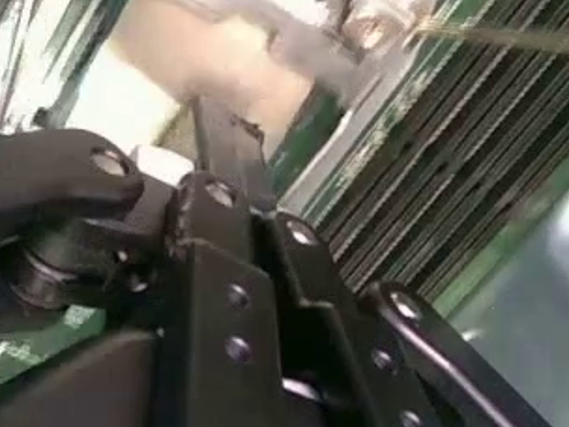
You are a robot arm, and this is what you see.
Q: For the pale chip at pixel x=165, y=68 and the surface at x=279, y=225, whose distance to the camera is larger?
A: The pale chip at pixel x=165, y=68 is deeper.
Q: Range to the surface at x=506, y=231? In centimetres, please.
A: About 19.6 cm from the camera.
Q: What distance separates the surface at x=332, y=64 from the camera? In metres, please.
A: The camera is 0.161 m from the surface at x=332, y=64.
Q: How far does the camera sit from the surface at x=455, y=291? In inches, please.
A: Maybe 8.0 in.
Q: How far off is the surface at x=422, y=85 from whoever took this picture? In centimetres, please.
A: Roughly 17.3 cm.
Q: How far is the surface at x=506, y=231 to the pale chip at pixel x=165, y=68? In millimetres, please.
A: They're about 97 mm apart.
